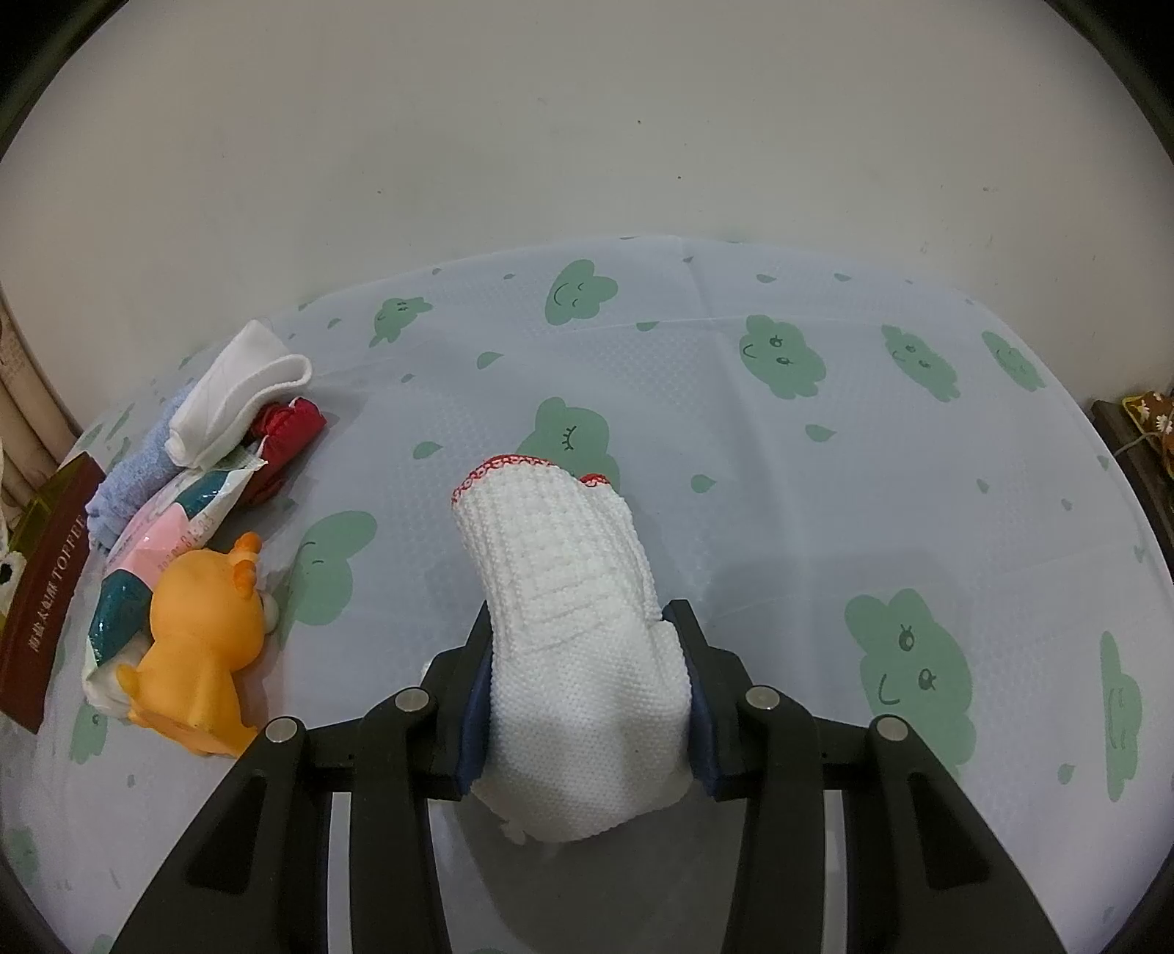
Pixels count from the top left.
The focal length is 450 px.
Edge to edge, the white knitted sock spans 4 cm.
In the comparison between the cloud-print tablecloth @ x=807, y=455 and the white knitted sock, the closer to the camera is the white knitted sock.
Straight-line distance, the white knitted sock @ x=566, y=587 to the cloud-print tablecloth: 10 cm.
